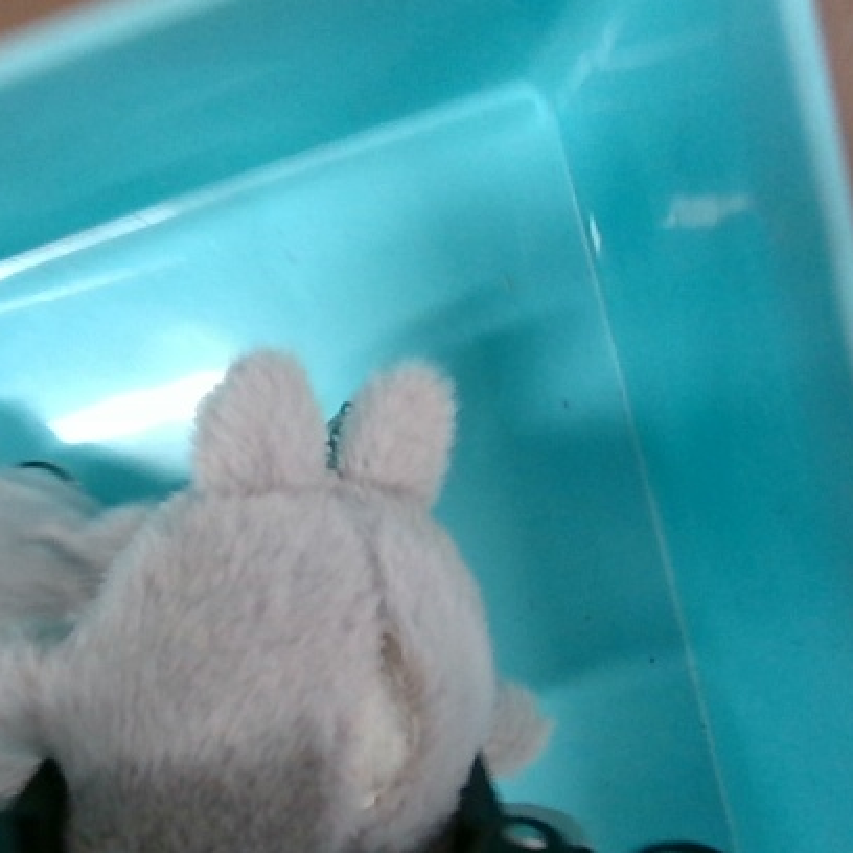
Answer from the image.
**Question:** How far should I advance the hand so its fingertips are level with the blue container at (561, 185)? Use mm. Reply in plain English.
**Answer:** Along the tool axis, the blue container at (561, 185) sits beyond the tool tip by 62 mm.

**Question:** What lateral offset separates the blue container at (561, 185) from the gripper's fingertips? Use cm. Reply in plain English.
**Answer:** The arm's lateral step to align the jaws with the blue container at (561, 185) is 7.4 cm to the right.

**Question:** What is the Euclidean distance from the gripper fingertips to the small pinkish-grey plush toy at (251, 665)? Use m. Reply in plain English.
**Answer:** The Euclidean distance from the gripper fingertips to the small pinkish-grey plush toy at (251, 665) is 0.062 m.

